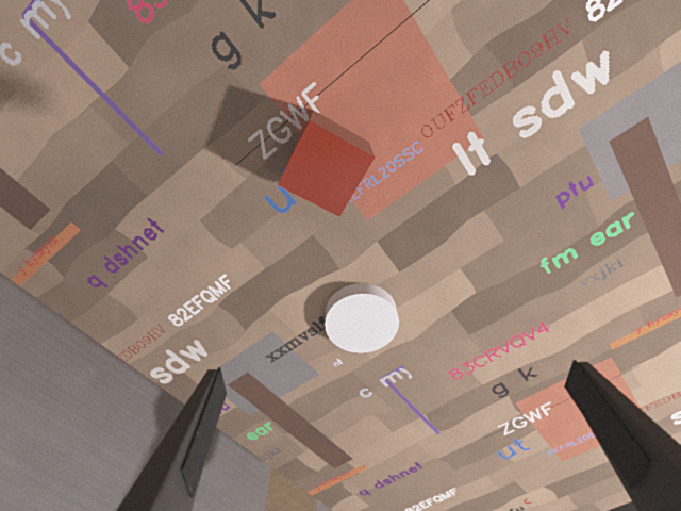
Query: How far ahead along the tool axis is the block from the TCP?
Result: 11.0cm.
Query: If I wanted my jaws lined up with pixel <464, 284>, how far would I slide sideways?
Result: 6.9cm to the right.
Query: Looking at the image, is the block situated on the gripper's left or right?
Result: Left.
